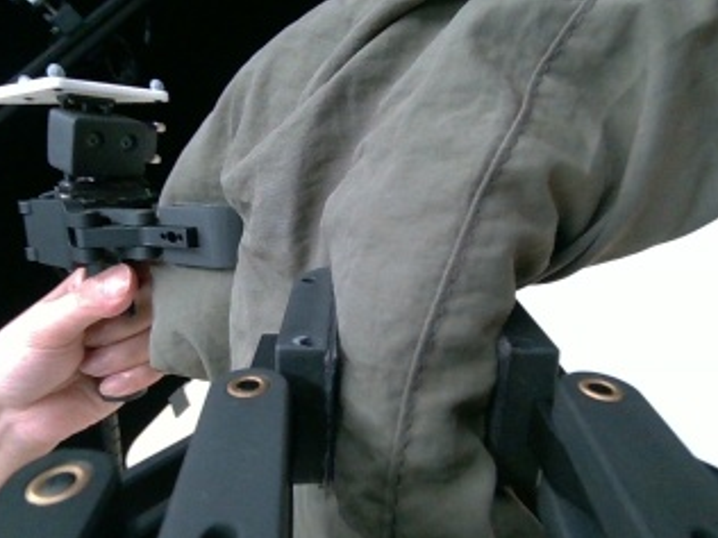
<question>Depth of the point at (562, 28) from the viewer? I need it in m.</question>
<answer>0.081</answer>
<question>Does the point at (610, 105) sit beyond the 0.05 meters mark from the camera?</question>
<answer>Yes.</answer>
<question>Need to know how much deeper the point at (401, 32) is than the point at (526, 223). I need it in m.</question>
<answer>0.024</answer>
<question>Find the depth of the point at (369, 496). I need it in m.</question>
<answer>0.078</answer>
<question>How far back from the lens is the point at (616, 57)? I need it in m.</question>
<answer>0.081</answer>
<question>Looking at this photo, what's the depth of the point at (578, 228)? I need it in m.</question>
<answer>0.088</answer>
<question>Straight-line distance, the point at (401, 32) to the point at (610, 105)? I need it in m.</question>
<answer>0.043</answer>
<question>Say how far the point at (562, 28) is from the point at (578, 228). I need it in m.</question>
<answer>0.033</answer>
